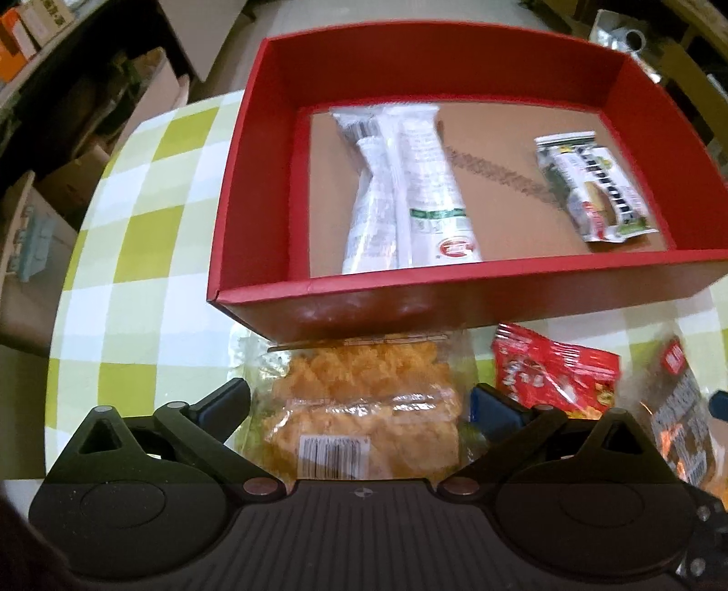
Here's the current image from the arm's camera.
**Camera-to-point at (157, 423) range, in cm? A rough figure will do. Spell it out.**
eight centimetres

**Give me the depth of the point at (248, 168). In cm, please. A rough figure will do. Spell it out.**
fourteen centimetres

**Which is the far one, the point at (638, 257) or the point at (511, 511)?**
the point at (638, 257)

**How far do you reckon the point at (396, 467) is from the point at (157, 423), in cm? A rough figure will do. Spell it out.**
eight centimetres

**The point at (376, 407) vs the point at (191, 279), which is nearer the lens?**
the point at (376, 407)

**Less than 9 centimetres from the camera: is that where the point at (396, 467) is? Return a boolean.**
false

